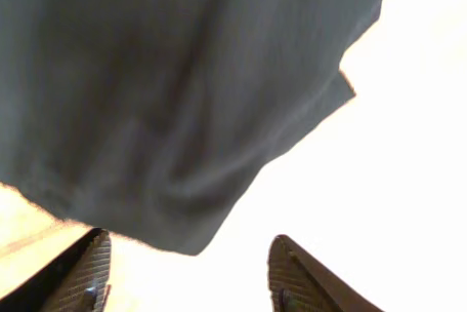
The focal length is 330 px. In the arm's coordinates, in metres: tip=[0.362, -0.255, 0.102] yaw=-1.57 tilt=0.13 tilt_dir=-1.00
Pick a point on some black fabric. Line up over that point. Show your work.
Black fabric: pixel (127, 75)
Spot straight below the gripper: (175, 146)
Error right in the image ≈ -0.022 m
Error up in the image ≈ 0.030 m
Image right, in the arm's axes = (cos(yaw), sin(yaw)) = (cos(-1.57), sin(-1.57)) = (0.001, -1.000)
Image up, in the arm's axes = (-sin(yaw), cos(yaw)) = (1.000, 0.001)
Move = error right · image right + error up · image up = -0.022 · (0.001, -1.000) + 0.030 · (1.000, 0.001) = (0.030, 0.022) m
Goal = tip + move = (0.362, -0.255) + (0.030, 0.022) = (0.392, -0.233) m
Distance to move = √(0.030² + 0.022²) = 0.037 m
Lined up to begin with (within 0.02 m)? 0.037 ≥ 0.02, so no
